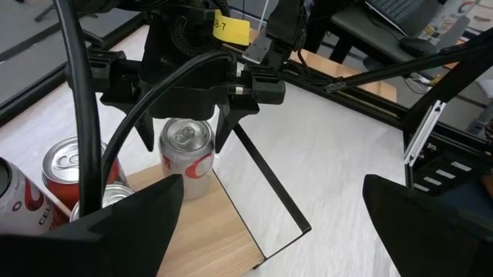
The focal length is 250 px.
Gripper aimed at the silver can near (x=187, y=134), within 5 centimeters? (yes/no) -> no
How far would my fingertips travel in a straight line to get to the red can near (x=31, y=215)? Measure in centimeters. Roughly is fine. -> about 22 centimeters
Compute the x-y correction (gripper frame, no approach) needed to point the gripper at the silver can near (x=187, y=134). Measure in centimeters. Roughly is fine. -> 8 centimeters to the left, 3 centimeters down
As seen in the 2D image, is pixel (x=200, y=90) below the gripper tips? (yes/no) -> no
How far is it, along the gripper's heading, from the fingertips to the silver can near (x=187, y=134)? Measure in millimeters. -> about 168 millimeters
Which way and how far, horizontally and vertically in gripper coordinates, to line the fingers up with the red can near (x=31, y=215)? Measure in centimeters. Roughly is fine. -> 19 centimeters to the left, 7 centimeters down
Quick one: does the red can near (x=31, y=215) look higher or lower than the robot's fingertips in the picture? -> lower
